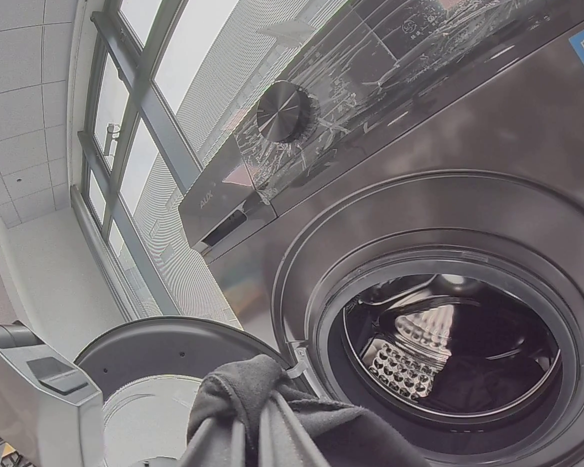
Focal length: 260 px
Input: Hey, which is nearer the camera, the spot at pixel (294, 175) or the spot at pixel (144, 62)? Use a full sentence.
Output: Weighing the spot at pixel (294, 175) against the spot at pixel (144, 62) for camera distance, the nearer is the spot at pixel (294, 175).
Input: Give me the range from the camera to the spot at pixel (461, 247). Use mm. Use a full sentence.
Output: Along the camera's viewing axis, the spot at pixel (461, 247) is 207 millimeters out.
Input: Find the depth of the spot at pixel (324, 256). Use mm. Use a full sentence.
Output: The estimated depth of the spot at pixel (324, 256) from the camera is 292 millimeters.
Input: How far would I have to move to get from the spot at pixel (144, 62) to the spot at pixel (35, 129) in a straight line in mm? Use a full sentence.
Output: The distance of the spot at pixel (144, 62) from the spot at pixel (35, 129) is about 1694 millimeters.
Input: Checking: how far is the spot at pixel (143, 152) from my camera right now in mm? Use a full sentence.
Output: From where the picture was taken, the spot at pixel (143, 152) is about 1804 millimeters away.
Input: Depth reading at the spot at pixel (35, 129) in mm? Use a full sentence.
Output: By my estimate, the spot at pixel (35, 129) is 1757 millimeters from the camera.
